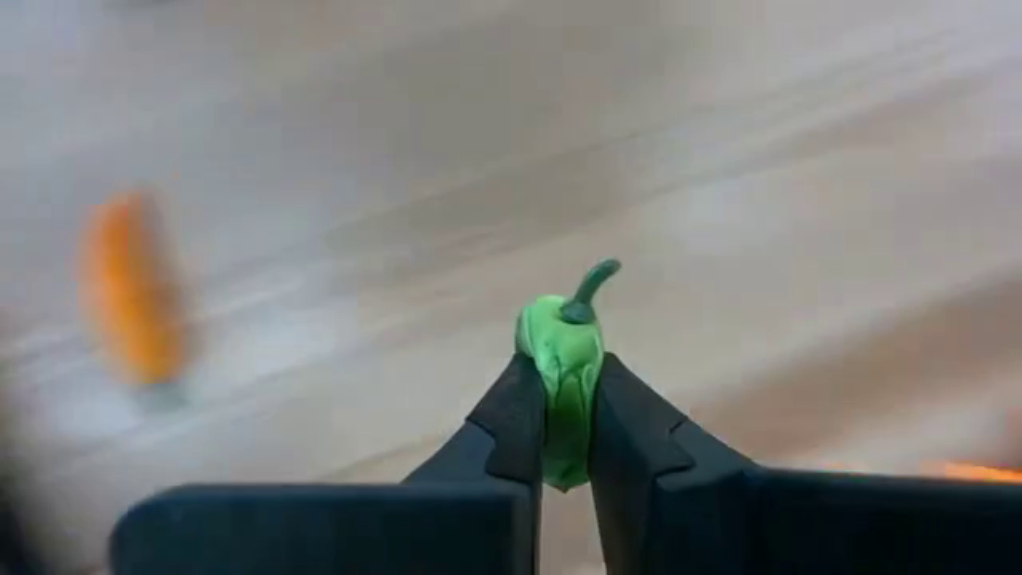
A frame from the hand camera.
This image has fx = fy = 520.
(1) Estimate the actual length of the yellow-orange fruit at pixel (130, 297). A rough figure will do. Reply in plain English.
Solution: Along its longest axis, the yellow-orange fruit at pixel (130, 297) measures 2 inches.
